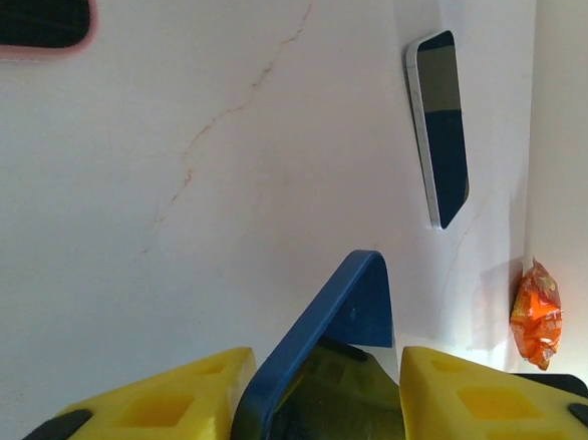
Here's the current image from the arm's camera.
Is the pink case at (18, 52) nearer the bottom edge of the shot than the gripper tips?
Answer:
no
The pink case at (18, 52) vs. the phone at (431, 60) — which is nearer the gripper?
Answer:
the pink case
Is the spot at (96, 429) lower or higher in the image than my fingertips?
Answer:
lower
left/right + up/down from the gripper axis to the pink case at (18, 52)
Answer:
8.1 cm left / 6.7 cm up
